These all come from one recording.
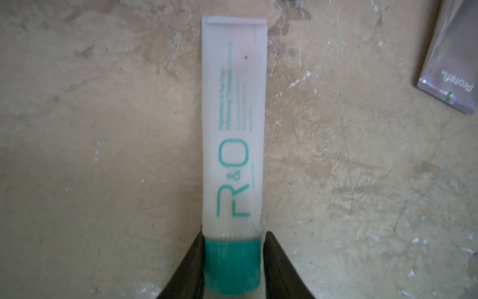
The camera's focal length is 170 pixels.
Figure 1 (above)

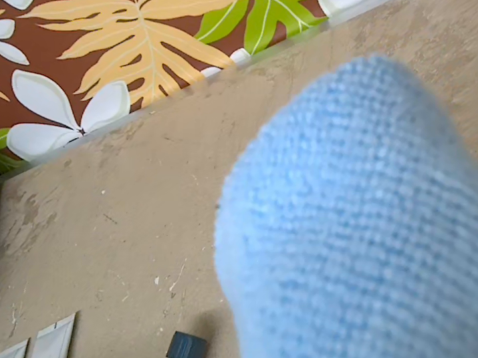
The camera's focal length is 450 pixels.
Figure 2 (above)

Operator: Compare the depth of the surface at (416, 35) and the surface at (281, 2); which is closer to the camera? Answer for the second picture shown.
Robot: The surface at (416, 35).
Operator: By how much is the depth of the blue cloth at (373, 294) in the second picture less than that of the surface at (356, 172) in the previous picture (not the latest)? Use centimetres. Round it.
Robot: 6 centimetres.
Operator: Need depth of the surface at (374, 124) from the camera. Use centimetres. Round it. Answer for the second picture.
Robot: 6 centimetres.
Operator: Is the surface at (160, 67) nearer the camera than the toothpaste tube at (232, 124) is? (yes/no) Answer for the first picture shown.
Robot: No.
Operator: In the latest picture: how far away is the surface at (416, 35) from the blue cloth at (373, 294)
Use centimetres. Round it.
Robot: 43 centimetres.
